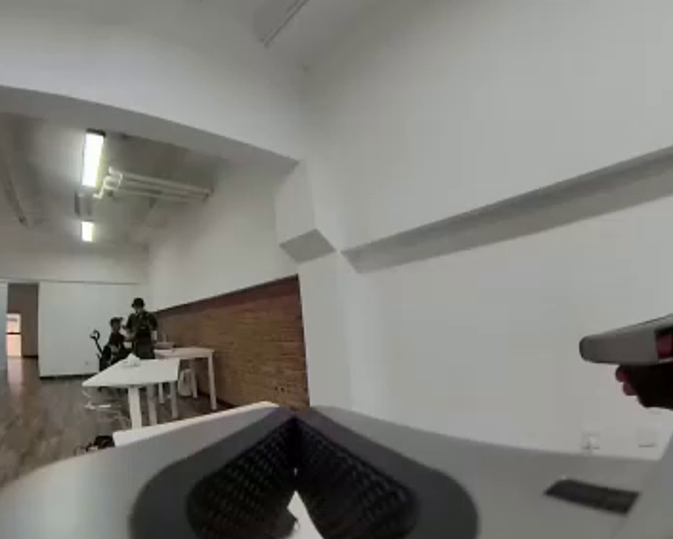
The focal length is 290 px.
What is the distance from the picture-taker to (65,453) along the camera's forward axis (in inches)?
52.16

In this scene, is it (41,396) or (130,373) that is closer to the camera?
(130,373)

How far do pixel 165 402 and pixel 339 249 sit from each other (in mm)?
2699

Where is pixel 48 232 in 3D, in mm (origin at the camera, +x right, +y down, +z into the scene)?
(-4376, -607, 3063)

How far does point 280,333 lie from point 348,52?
7.377 ft

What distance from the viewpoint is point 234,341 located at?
2799mm

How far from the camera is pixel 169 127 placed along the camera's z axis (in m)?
1.211

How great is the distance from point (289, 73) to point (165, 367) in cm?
235.9

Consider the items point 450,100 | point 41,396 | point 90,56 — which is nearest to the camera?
point 90,56

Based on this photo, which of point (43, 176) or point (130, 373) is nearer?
point (130, 373)

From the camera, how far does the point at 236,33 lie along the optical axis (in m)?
1.530

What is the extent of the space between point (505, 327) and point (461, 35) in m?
1.506

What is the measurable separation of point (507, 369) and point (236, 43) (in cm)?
245.9

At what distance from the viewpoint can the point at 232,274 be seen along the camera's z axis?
2696mm

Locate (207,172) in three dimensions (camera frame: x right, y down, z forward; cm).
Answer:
(-147.2, -115.3, 304.3)

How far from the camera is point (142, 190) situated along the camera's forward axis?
262.4 cm

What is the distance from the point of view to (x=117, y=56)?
94.6 cm

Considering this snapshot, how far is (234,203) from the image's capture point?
2768mm

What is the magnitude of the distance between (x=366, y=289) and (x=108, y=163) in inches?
114.22

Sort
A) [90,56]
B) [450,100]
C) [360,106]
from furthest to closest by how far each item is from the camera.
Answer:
1. [360,106]
2. [450,100]
3. [90,56]

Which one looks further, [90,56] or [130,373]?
[130,373]

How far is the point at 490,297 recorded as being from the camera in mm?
1433

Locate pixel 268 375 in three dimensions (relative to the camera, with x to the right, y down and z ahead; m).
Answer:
(-0.582, 0.959, 2.442)
